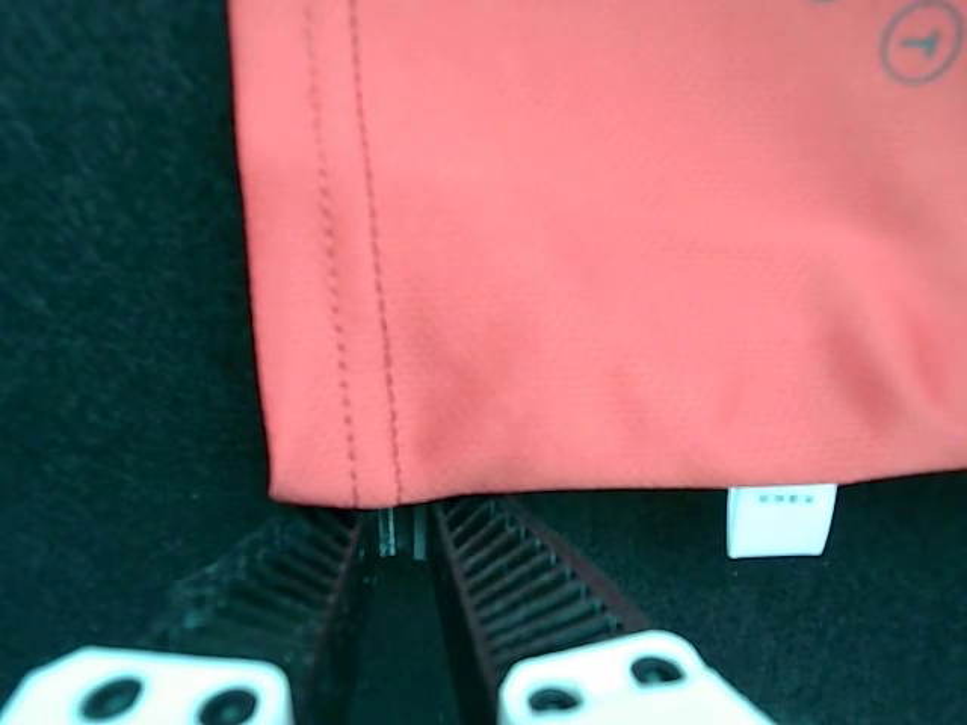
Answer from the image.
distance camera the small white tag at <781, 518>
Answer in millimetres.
About 115 mm.
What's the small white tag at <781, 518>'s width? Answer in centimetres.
About 1.7 cm.
